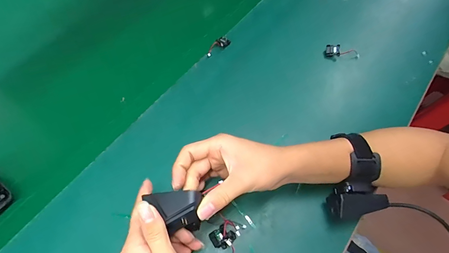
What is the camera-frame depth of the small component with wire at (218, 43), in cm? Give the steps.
Edge pixels: (206, 55), (230, 41)
Physical size parallel to the image plane ≈ 5.2 cm
Size in pixels = sqrt((230 - 206)^2 + (55 - 41)^2) = 28 px
Focal length ≈ 280 px
Depth = focal length * physical size / size in pixels = 280 * 5.2 / 28 = 52.0 cm
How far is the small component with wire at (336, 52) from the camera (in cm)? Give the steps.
Edge pixels: (323, 53), (357, 51)
Physical size parallel to the image plane ≈ 6.4 cm
Size in pixels = sqrt((357 - 323)^2 + (53 - 51)^2) = 34 px
Depth = focal length * physical size / size in pixels = 280 * 6.4 / 34 = 52.7 cm
